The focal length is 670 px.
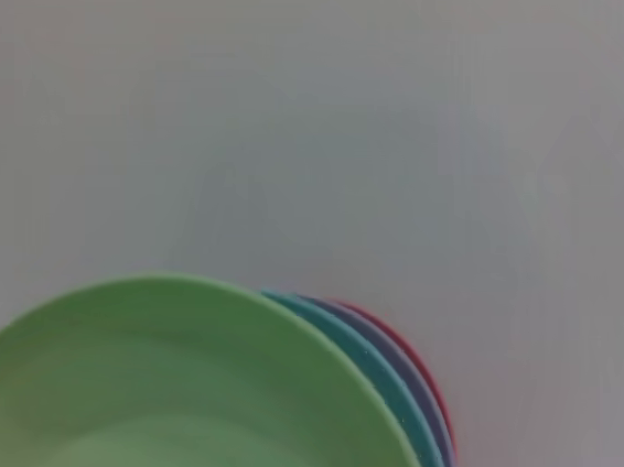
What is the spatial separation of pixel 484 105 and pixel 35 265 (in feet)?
1.01

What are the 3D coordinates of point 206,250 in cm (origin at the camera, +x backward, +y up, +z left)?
(-44.7, -1.1, 7.1)

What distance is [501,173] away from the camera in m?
0.44

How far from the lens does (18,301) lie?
0.43m

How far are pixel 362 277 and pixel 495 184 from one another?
10.6 centimetres

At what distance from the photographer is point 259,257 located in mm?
444

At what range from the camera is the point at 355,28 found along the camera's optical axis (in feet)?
1.46

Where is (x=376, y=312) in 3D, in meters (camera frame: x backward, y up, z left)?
(-0.428, -0.051, -0.041)

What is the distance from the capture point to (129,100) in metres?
0.43

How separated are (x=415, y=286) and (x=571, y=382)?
0.361 ft

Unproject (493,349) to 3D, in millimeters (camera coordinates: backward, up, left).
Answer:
(-419, -72, -113)

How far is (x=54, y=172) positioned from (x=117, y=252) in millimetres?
65

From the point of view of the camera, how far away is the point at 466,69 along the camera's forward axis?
0.44 meters

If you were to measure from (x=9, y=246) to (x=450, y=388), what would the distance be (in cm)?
29.2

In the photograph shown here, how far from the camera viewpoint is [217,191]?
0.45 m

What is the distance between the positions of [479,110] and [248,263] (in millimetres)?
183

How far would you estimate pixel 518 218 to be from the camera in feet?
1.41

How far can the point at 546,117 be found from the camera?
43.7cm
